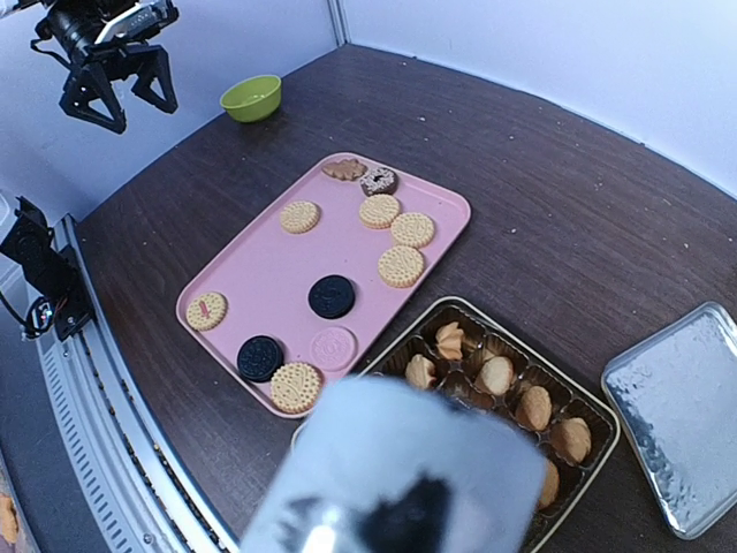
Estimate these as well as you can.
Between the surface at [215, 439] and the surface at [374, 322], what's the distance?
191 millimeters

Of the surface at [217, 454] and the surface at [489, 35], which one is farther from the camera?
The surface at [489, 35]

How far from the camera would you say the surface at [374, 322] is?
370 millimeters

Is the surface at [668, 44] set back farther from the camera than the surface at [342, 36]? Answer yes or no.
No

